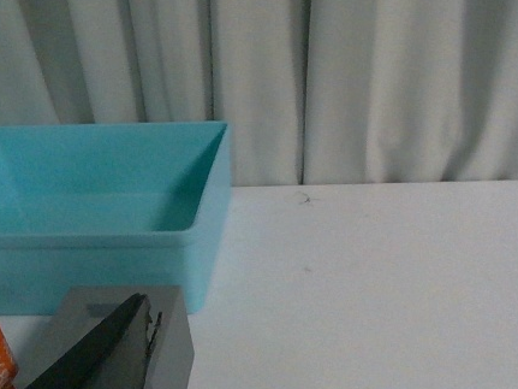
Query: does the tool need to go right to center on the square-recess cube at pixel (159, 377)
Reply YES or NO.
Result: NO
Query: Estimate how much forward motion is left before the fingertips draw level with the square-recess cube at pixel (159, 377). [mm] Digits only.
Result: 135
